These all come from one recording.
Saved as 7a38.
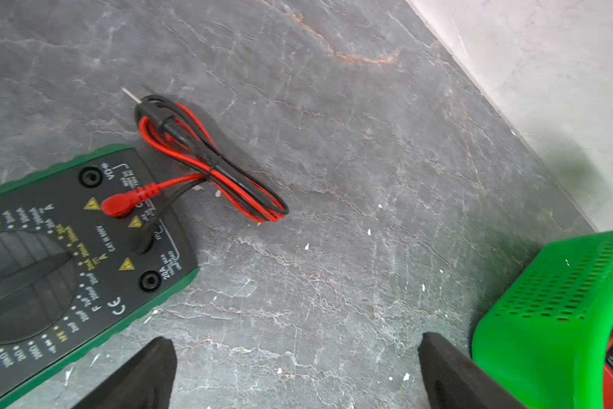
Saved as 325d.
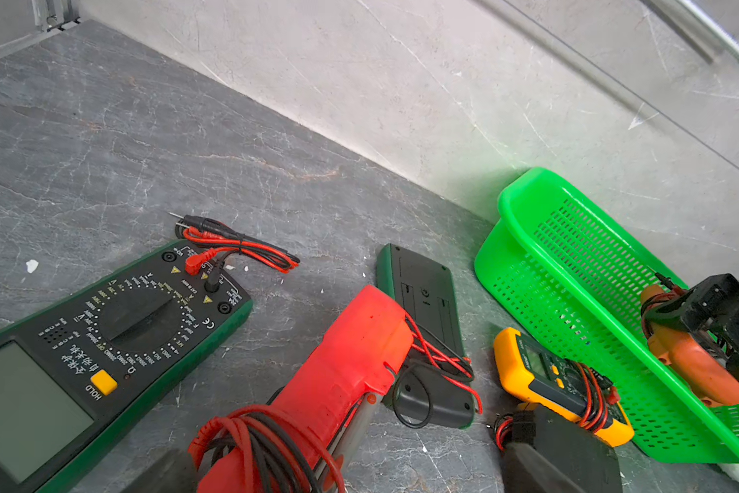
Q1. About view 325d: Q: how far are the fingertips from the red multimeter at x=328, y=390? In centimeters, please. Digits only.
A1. 8.6

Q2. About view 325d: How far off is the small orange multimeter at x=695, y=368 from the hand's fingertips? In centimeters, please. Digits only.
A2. 44.3

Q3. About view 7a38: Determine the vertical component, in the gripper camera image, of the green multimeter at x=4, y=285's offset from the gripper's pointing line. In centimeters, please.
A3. up by 1.1

